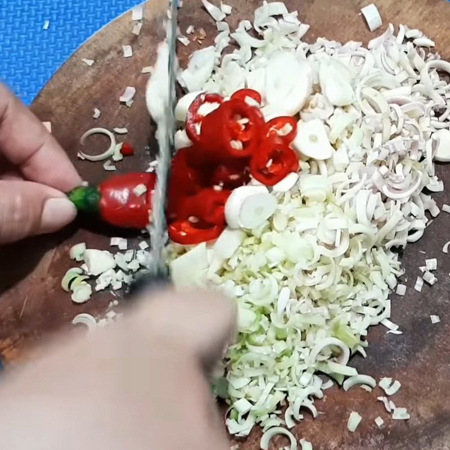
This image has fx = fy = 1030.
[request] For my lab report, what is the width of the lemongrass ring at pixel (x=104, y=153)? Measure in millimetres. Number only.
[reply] 15
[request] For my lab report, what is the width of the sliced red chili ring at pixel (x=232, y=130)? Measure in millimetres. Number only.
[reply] 23
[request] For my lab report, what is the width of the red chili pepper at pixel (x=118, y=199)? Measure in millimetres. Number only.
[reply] 20
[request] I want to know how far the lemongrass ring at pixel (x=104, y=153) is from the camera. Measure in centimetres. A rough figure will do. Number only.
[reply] 43
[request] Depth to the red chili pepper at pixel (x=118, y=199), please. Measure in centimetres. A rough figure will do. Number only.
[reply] 41
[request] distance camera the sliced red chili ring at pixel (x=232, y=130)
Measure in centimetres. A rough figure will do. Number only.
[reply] 40
